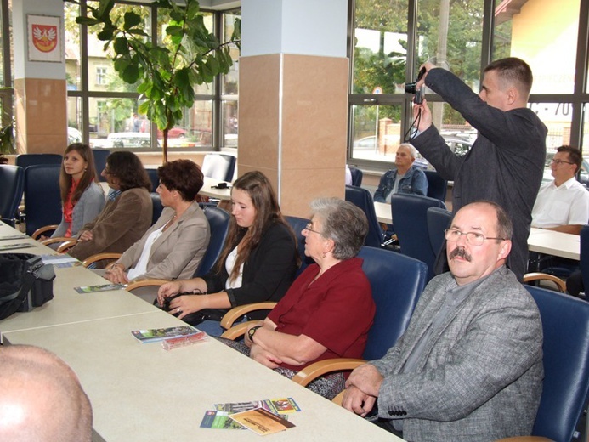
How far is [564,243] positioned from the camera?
436cm

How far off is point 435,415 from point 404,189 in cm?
460

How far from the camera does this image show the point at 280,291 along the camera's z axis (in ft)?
10.6

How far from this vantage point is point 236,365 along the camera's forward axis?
82.5 inches

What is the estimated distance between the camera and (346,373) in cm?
261

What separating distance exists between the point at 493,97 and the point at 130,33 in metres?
6.33

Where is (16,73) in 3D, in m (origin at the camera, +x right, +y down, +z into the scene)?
(-3.55, -1.88, 8.95)

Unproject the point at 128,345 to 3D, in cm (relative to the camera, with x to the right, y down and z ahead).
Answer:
(-53, 40, 226)

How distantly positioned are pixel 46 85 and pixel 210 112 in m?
3.81

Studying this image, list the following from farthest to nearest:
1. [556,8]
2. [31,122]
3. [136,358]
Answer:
[31,122]
[556,8]
[136,358]

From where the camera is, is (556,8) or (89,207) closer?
(89,207)

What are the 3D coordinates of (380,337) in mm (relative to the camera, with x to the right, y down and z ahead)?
(313, 423, 2559)

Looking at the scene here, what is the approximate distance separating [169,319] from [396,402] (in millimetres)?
941

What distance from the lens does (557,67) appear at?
268 inches

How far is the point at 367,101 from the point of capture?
9008 mm

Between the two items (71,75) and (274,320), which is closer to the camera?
(274,320)

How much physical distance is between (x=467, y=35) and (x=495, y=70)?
16.6 ft

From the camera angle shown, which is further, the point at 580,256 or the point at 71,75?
the point at 71,75

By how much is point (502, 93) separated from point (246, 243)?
52.5 inches

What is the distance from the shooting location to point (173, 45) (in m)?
10.1

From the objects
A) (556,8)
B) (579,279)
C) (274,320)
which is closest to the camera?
(274,320)

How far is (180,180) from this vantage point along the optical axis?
12.5 ft

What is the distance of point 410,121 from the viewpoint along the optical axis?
27.7 feet
